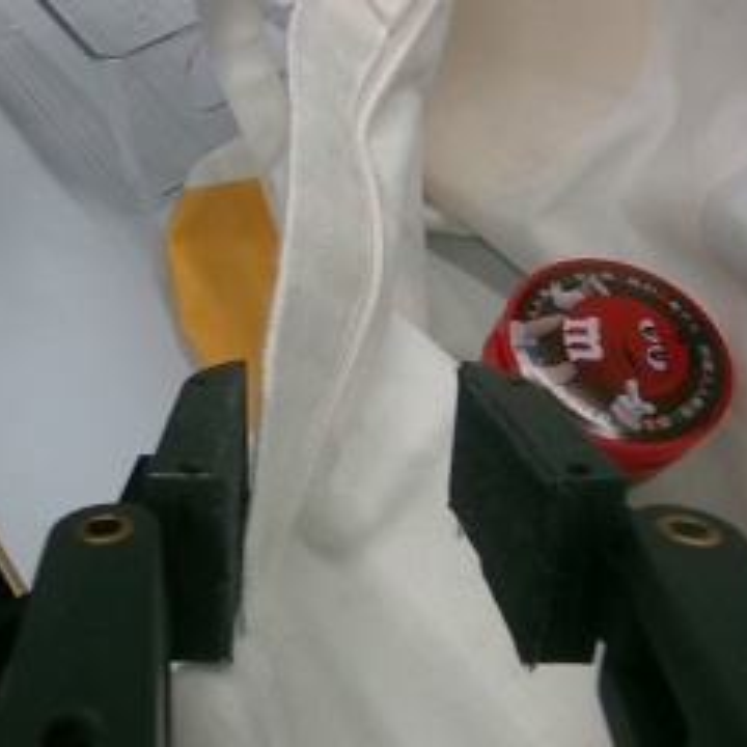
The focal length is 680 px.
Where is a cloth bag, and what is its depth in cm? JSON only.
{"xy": [701, 141], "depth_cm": 22.5}
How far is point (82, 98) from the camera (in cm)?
34.2
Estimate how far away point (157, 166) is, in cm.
31.8
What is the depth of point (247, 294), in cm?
26.7
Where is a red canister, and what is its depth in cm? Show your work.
Location: (605, 334)
Edges: (524, 280), (710, 425)
Apparent span = sqrt((710 - 524)^2 + (425 - 280)^2) = 236 px
Real span: about 6.3 cm
Distance = focal length * real span / apparent span = 680 * 6.3 / 236 = 18.2 cm
